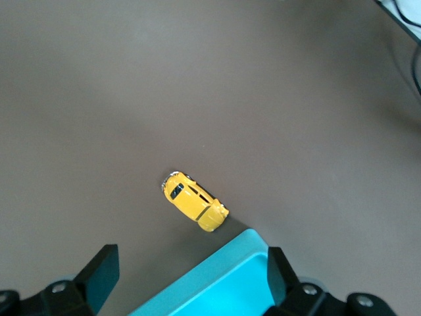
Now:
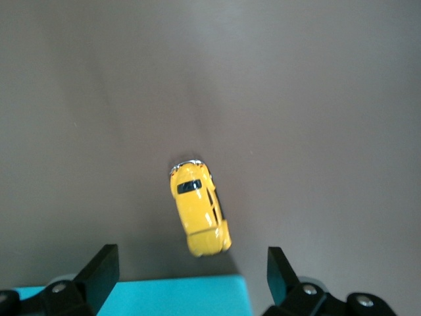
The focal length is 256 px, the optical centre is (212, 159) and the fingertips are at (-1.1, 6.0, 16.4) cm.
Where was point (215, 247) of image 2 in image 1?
[218, 218]
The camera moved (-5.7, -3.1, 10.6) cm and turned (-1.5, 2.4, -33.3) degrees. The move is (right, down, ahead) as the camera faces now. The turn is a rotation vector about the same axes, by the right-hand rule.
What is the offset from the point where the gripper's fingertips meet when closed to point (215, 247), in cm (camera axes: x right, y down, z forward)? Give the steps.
Match in image 1: (218, 218)
Lens distortion: small
Without the rotation = (218, 218) rotated by (1.5, -2.4, 33.3) degrees = (176, 202)
Parallax in y = 202 - 247 = -45 px
Pixels from centre = 202 - 159 = 43 px
Depth = (focal length × move down - pixels from centre × move ahead) / parallax = (256 × (-3.1) - 43 × 10.6) / (-45) = (-793.6 - 455.8) / (-45) = -1249.4 / (-45) = 27.8 cm
Right of the camera ≈ 0.4 cm
Down from the camera ≈ 9.7 cm
From the fingertips = (right, down, depth) - fingertips = (0.4, 9.7, 27.8) - (-1.1, 6.0, 16.4) = (1.5, 3.7, 11.4) cm
Would the fingertips close on that exact spot? no
